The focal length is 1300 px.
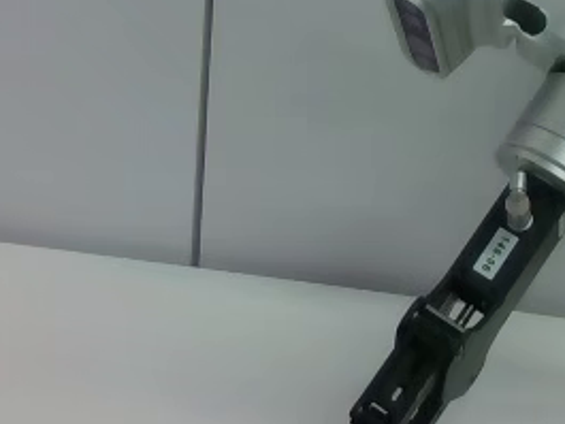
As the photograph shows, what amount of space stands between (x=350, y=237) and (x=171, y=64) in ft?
0.496

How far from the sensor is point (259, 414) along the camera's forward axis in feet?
2.069

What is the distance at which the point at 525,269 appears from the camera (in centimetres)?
52.8

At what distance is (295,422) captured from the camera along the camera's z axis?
0.627m

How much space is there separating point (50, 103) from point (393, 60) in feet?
0.697

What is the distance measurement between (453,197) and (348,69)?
0.327ft

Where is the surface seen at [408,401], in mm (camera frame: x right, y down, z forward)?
(50, 75, 521)

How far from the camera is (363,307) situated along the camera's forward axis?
0.761 m

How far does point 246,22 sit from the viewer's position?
0.761m

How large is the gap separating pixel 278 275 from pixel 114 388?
0.614ft

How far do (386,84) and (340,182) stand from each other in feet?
0.222

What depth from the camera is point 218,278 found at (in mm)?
790

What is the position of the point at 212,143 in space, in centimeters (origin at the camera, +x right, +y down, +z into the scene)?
(-4.3, -4.1, 78.9)

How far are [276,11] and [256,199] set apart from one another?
11.7 centimetres

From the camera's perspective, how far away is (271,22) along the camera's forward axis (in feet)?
2.488

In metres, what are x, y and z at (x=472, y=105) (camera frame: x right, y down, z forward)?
(0.111, -0.063, 0.757)

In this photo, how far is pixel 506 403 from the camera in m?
0.663

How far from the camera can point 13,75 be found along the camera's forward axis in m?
0.794
